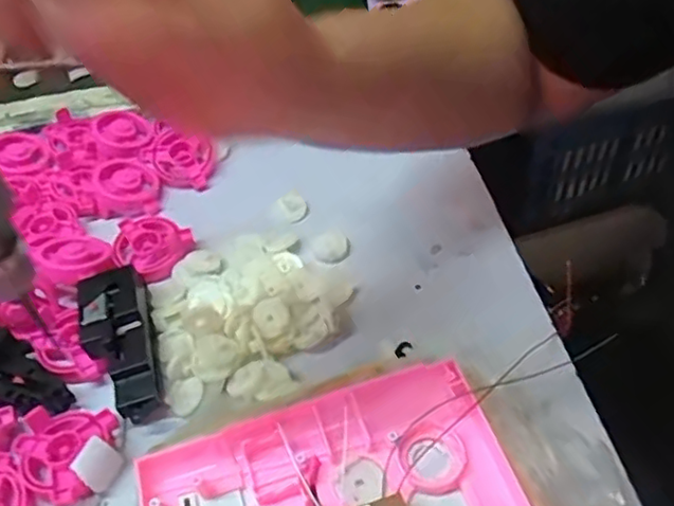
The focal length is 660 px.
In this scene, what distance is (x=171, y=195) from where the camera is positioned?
48.8 centimetres

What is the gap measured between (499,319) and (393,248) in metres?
0.087

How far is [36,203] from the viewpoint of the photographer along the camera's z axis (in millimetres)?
476

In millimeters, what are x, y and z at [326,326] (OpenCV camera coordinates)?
(-6, 44, 394)

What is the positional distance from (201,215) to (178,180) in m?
0.036

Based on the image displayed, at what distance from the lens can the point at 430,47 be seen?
0.323 meters

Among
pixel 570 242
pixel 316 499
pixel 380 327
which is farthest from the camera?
pixel 570 242

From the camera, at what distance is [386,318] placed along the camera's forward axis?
1.330 feet

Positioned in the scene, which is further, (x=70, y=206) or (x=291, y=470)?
(x=70, y=206)

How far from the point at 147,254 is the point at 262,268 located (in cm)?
8.2

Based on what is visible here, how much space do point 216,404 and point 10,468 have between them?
116mm

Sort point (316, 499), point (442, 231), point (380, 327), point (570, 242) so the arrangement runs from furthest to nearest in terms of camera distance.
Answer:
point (570, 242), point (442, 231), point (380, 327), point (316, 499)

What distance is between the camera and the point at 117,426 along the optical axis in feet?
1.187

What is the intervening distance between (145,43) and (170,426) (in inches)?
9.85

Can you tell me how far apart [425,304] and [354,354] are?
0.183 feet

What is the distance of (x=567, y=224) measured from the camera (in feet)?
3.428

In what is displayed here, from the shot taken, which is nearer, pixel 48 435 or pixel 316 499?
pixel 316 499

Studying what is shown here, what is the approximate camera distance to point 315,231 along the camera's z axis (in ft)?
1.494

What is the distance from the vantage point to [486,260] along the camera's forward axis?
1.397 feet

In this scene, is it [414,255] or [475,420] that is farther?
[414,255]

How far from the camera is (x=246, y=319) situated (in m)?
0.391

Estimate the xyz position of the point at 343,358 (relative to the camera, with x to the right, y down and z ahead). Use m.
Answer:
(0.004, 0.062, 0.390)

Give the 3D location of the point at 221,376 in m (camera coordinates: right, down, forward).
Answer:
(-0.066, 0.070, 0.371)
